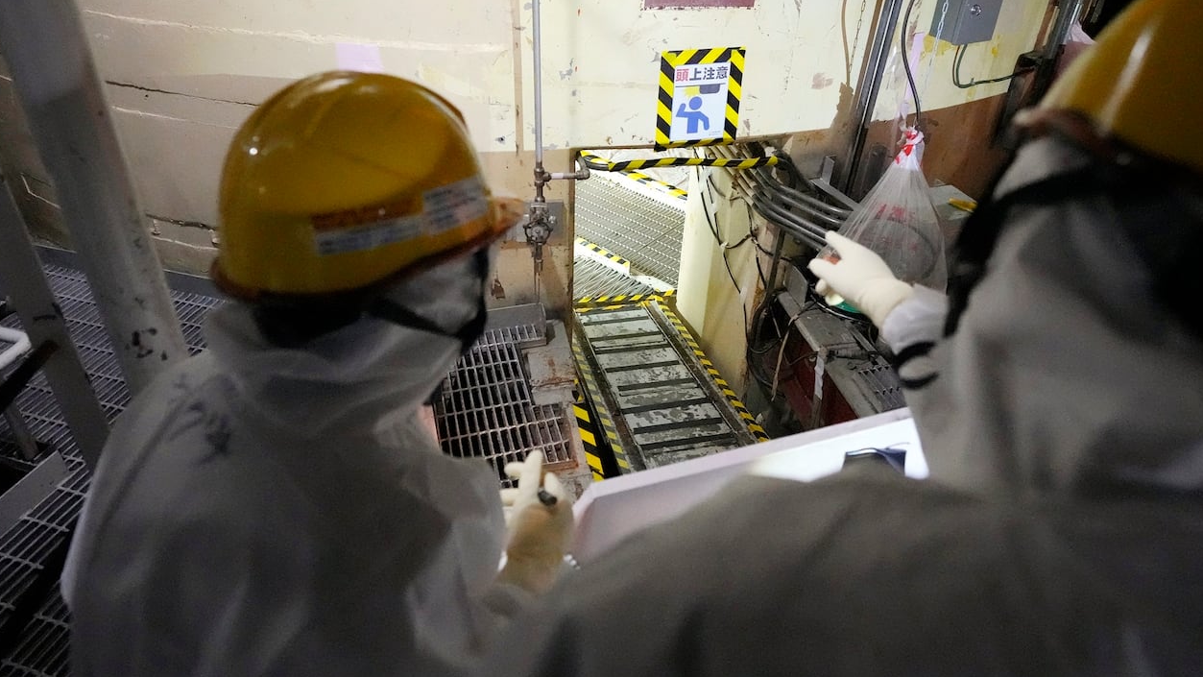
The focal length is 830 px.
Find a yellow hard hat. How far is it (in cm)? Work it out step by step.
Position in the image: (350, 188)
Endpoints: (221, 216), (476, 160)
Apparent size = √((476 - 221)² + (216 - 160)²) = 261 px
Physical size ≈ 26.4 cm
Distance = focal length × physical size / apparent size = 830 × 26.4 / 261 = 84.0 cm
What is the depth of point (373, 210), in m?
0.836
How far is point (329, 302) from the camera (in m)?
0.822
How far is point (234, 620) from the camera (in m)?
0.772
